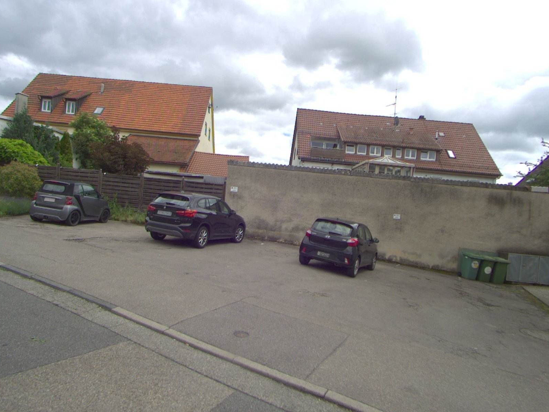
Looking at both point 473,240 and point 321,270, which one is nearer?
point 321,270

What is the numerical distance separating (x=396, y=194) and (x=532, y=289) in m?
6.27

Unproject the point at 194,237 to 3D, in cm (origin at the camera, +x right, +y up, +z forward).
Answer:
(-237, -88, 982)

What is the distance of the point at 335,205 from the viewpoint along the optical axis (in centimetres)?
1525

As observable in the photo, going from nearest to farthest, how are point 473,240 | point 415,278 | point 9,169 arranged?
point 415,278
point 9,169
point 473,240

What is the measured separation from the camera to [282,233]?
1508 centimetres

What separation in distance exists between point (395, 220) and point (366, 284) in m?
7.26

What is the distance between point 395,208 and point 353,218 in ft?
6.20

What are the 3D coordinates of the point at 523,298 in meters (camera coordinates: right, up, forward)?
(8.70, -3.13, 12.17)

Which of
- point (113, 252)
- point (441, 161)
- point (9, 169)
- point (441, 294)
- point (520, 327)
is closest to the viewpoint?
point (520, 327)

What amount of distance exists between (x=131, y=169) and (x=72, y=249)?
8.22 meters

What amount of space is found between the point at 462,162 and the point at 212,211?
31343mm

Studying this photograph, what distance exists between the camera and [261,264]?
9119 millimetres

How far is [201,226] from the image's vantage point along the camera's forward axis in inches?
413

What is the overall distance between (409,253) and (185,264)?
435 inches

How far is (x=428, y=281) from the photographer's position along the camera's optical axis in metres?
11.9

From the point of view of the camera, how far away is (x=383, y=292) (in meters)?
8.17

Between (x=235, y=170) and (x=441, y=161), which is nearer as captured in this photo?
(x=235, y=170)

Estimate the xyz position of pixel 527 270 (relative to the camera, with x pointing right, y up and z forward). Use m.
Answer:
(10.77, -2.67, 14.86)

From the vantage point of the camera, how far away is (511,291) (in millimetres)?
13923

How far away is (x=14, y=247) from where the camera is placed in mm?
7178

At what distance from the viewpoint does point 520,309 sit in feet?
32.1

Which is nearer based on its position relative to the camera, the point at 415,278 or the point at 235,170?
the point at 415,278
